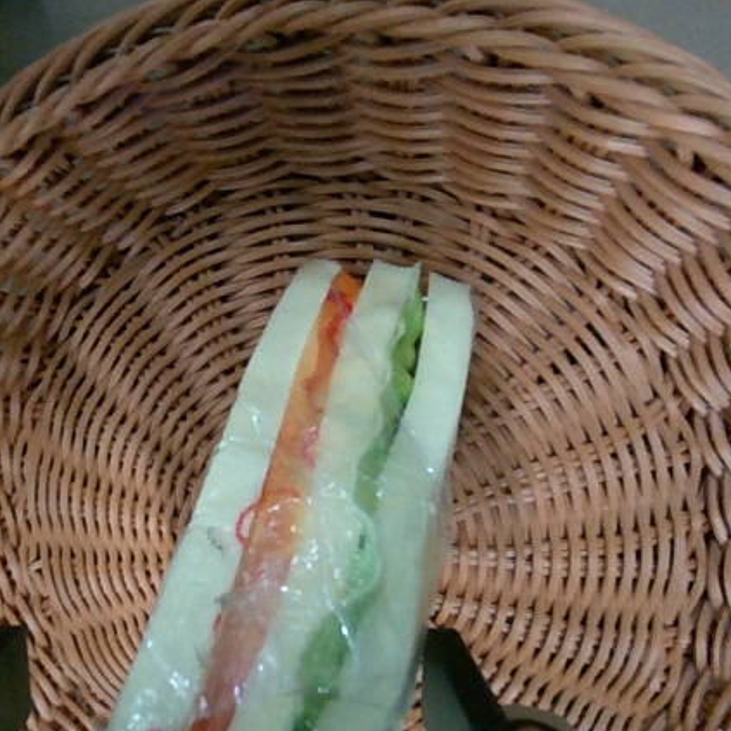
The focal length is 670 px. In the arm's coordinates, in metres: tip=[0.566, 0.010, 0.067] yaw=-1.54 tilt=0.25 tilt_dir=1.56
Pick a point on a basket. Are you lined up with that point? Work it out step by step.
Basket: pixel (71, 287)
Going straight down, the gripper lands at: (231, 636)
Error right in the image: about -0.066 m
Error up in the image: about 0.087 m
Image right, in the arm's axes = (cos(yaw), sin(yaw)) = (cos(-1.54), sin(-1.54)) = (0.031, -1.000)
Image up, in the arm's axes = (-sin(yaw), cos(yaw)) = (1.000, 0.031)
Move = error right * image right + error up * image up = -0.066 * (0.031, -1.000) + 0.087 * (1.000, 0.031) = (0.085, 0.069) m
Target = tip + move = (0.566, 0.010) + (0.085, 0.069) = (0.651, 0.079) m
Distance to move = sqrt(0.085^2 + 0.069^2) = 0.109 m
Lined up (within 0.02 m)? 0.109 >= 0.02, so no
